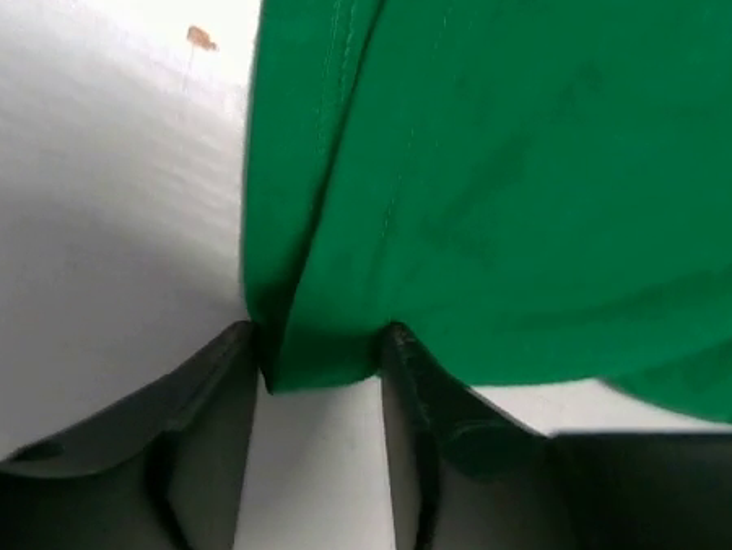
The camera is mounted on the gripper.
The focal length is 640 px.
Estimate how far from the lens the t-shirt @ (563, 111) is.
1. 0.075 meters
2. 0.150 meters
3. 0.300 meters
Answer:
2.
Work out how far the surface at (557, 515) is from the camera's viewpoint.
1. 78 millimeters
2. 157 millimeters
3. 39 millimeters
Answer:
3.
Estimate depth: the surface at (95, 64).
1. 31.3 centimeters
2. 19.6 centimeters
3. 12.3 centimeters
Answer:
3.
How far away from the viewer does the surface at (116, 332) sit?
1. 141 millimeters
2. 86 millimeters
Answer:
1.
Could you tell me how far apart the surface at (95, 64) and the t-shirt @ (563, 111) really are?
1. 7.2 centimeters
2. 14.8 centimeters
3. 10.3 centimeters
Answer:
3.
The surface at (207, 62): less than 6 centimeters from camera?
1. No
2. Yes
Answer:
1.
